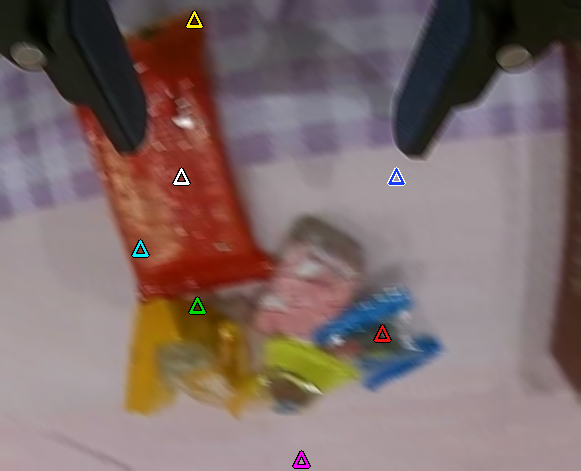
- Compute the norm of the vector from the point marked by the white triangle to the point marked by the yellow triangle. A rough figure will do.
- ~0.06 m.
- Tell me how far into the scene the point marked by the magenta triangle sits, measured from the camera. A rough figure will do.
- ~0.24 m.
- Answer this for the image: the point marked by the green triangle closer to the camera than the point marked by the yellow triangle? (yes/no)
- No.
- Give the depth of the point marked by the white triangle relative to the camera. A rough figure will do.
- ~0.17 m.
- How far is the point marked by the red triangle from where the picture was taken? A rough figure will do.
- ~0.18 m.
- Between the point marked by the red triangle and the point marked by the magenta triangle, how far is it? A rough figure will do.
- ~0.11 m.
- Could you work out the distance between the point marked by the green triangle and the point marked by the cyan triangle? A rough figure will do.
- ~0.03 m.
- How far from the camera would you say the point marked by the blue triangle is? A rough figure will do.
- ~0.18 m.
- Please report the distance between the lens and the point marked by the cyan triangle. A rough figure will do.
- ~0.18 m.
